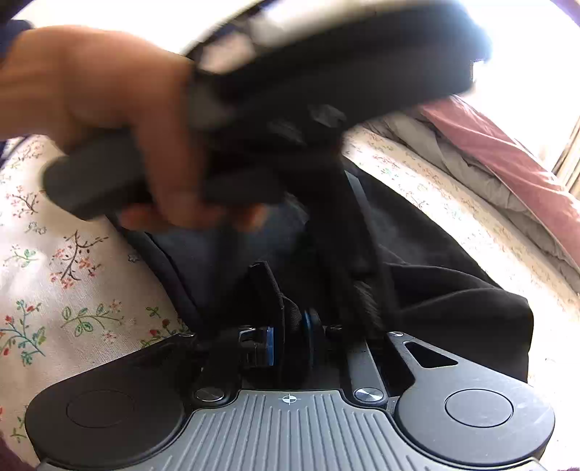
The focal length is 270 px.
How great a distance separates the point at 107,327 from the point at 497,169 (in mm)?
635

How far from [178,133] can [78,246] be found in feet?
0.448

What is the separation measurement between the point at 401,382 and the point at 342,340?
2.6cm

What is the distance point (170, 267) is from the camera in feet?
0.431

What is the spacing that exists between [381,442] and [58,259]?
0.643ft

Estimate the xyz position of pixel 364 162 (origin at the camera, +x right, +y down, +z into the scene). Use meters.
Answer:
(0.105, -0.129, 0.371)

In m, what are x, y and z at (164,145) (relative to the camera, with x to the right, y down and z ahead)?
(-0.039, -0.032, 0.071)

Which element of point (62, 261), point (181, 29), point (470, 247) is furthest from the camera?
point (181, 29)

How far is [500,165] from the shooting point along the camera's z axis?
414 mm

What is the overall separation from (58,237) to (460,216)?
481mm

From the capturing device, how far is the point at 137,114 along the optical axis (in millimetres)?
65

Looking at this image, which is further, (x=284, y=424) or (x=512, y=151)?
(x=512, y=151)

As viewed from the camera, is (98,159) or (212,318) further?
(212,318)

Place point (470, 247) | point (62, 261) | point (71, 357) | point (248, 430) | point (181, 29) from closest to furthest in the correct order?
point (248, 430), point (71, 357), point (62, 261), point (470, 247), point (181, 29)

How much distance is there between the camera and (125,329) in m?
0.121

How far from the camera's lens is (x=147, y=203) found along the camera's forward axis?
0.310 ft

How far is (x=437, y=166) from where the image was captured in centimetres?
47.9

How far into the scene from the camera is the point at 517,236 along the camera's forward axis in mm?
435

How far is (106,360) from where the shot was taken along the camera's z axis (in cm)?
10.6

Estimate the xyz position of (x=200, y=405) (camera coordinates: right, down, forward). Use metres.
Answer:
(-0.021, 0.035, 0.052)

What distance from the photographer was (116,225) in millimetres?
164

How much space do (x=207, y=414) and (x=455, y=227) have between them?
369mm

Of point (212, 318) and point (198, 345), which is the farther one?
point (212, 318)
